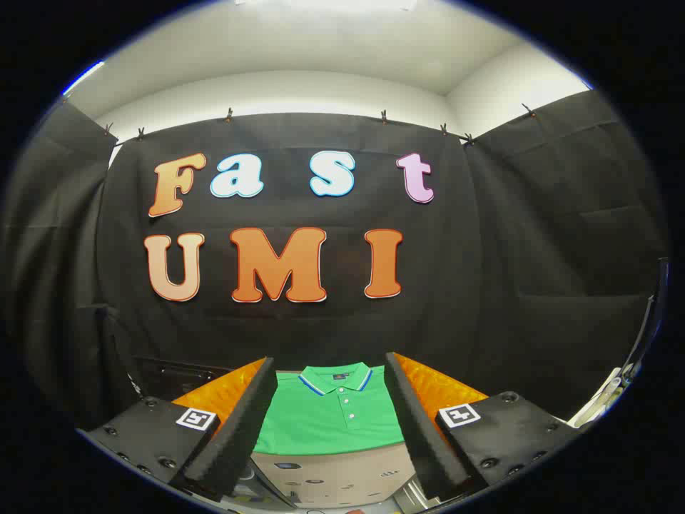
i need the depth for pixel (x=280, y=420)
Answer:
Pixel (x=280, y=420) sits about 30.5 cm away.
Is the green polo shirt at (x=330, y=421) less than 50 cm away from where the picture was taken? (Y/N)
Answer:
Y.
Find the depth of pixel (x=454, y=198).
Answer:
I'd say 104.2 cm.
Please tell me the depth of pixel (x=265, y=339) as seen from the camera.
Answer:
I'd say 82.8 cm.
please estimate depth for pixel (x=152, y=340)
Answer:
Looks like 71.0 cm.
